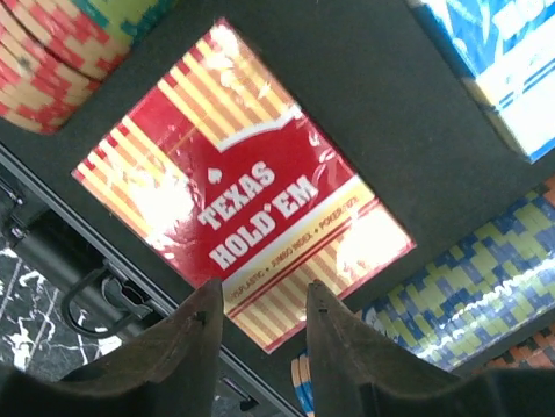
Distance from the spot at pixel (380,221) to the blue card box at (528,41), in centimetres? Just the number. Answer: 6.4
I'd like the distance from the camera to the blue card box at (528,41). (Unit: centimetres) Just the number. Answer: 12.6
Is the spot at pixel (168,382) less than 5 cm away from where the picture was taken? True or false? Answer: False
How much is the distance from the spot at pixel (469,106) to the spot at pixel (275,88), in centimetres? Just the number. Answer: 6.0
Seen from the camera, which is farther off, the spot at pixel (406,353) or the spot at pixel (353,72)? Answer: spot at pixel (353,72)
the depth at the spot at pixel (325,256), in centimetres? Just the number. Answer: 14.8
So how far is the spot at pixel (325,256) from the spot at pixel (353,72), in centimetres? Just the number. Answer: 5.7
